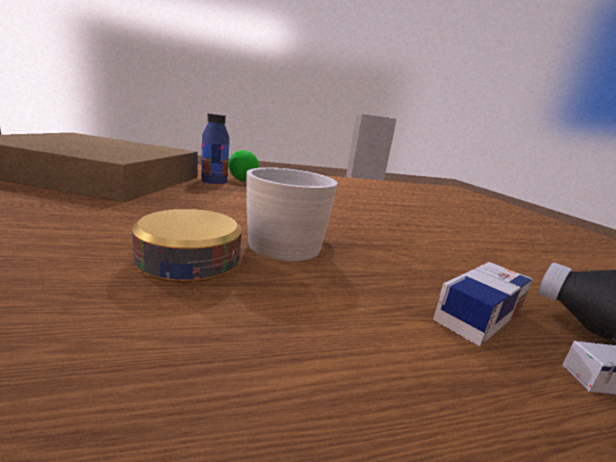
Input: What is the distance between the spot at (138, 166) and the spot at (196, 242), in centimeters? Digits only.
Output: 25
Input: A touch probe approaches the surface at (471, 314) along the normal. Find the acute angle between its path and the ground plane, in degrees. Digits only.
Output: 0
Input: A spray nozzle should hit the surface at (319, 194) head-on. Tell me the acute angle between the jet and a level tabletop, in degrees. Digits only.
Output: 2
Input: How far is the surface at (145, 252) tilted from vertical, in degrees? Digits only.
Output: 0
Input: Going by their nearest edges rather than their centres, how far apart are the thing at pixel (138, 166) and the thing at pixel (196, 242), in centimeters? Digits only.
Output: 15
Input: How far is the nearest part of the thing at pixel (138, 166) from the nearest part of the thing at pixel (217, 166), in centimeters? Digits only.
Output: 1
